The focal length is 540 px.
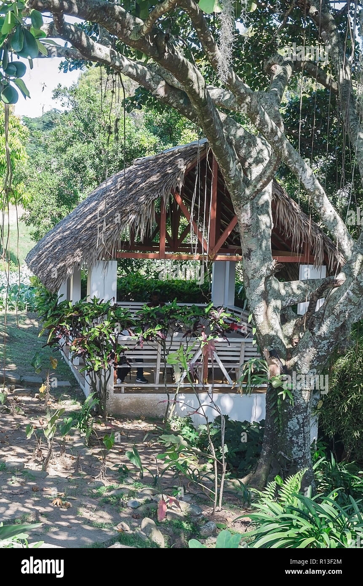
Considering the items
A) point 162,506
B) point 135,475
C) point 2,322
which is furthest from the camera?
point 2,322

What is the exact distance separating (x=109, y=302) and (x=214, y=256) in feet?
4.82

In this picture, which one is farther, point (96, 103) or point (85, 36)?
point (96, 103)

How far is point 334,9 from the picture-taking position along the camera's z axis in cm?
704

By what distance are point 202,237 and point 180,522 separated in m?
3.40

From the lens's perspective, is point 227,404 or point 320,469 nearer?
point 320,469

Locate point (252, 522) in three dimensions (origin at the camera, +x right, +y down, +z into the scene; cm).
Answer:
(49, 160, 371)

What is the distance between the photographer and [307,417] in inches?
191

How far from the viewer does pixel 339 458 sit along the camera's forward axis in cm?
616

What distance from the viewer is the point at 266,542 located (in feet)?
11.0

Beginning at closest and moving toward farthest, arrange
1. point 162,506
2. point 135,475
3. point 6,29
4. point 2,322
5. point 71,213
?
point 6,29 < point 162,506 < point 135,475 < point 71,213 < point 2,322

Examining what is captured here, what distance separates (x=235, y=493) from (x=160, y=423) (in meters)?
2.04

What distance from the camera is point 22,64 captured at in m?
2.33

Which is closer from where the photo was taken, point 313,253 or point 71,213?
point 313,253

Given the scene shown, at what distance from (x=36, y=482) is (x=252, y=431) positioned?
2.45m

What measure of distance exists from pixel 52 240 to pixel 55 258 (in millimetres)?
2189

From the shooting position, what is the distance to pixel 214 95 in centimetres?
468

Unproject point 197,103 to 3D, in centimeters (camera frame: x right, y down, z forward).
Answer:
(12, -144, 409)

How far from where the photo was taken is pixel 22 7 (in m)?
2.58

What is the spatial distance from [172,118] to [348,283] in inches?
392

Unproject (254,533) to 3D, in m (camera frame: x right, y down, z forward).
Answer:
(0.45, 1.48, 3.29)

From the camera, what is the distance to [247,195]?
482 cm

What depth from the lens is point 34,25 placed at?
2.46 meters
